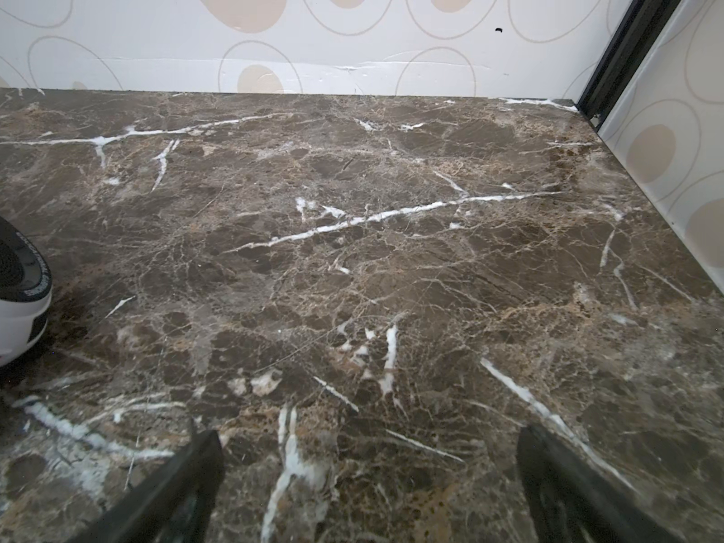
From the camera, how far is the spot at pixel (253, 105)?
I'd estimate 33.6 centimeters.
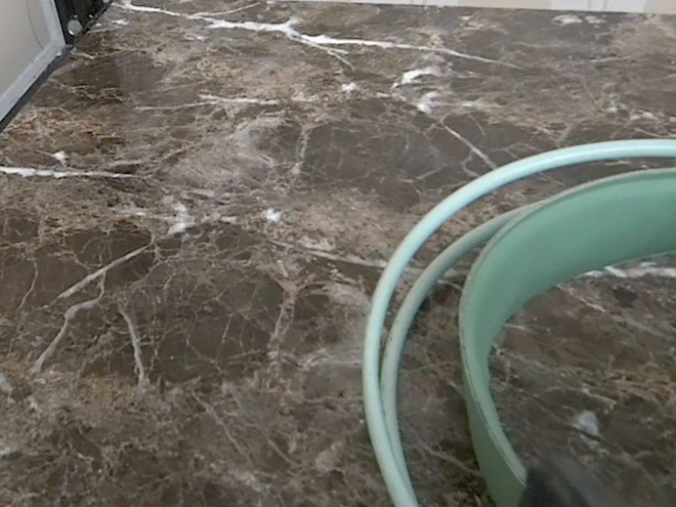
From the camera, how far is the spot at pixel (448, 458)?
I'd estimate 23.4 centimeters.
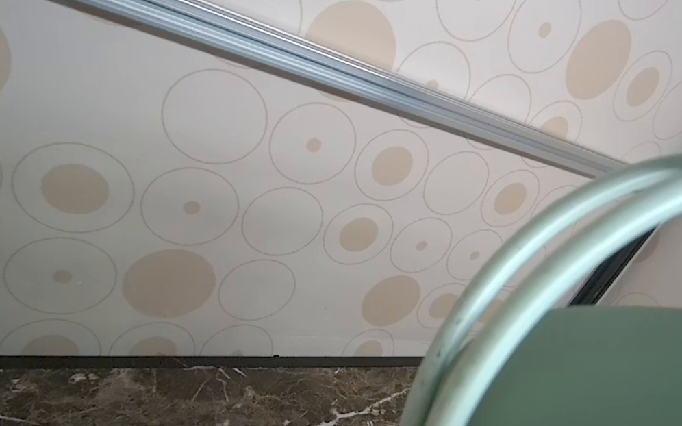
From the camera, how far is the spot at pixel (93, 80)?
I'd estimate 46.6 centimeters.
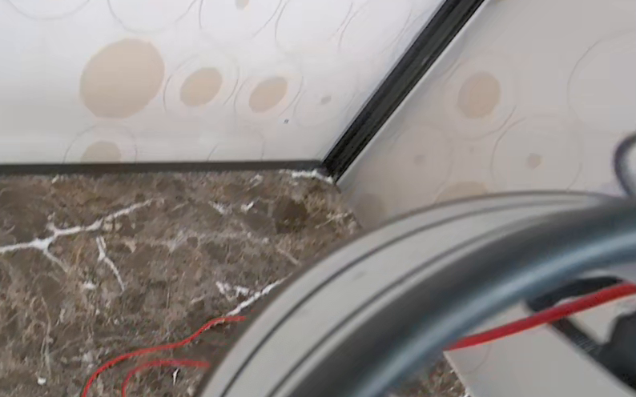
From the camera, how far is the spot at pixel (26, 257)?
I'd estimate 49.7 centimeters.
